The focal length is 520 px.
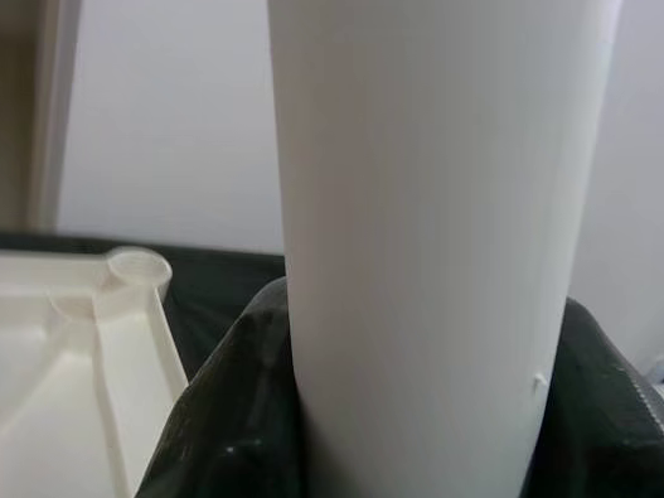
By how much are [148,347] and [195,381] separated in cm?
42.3

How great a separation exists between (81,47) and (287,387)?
53.8 cm

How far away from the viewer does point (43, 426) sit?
340 mm

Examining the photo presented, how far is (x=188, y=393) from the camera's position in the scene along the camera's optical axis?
0.201 feet

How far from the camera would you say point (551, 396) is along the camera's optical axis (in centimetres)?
5.9

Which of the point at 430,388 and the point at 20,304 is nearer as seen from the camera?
the point at 430,388

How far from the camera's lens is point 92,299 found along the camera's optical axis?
0.474 metres

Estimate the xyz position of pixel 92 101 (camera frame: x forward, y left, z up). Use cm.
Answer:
(52.3, 23.6, 14.6)

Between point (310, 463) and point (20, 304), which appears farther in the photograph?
point (20, 304)

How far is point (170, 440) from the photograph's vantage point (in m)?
0.058

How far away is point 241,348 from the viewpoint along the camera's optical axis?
0.063 m

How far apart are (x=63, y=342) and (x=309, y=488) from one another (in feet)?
1.356

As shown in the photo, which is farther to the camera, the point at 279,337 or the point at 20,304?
the point at 20,304

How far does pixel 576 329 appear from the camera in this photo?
6.4cm

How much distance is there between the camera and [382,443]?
5.7cm

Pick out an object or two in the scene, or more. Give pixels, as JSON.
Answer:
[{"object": "leg", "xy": [436, 251]}]

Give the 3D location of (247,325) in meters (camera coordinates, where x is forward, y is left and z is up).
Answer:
(0.067, 0.011, -0.010)

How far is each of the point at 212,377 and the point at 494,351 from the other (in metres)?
0.032
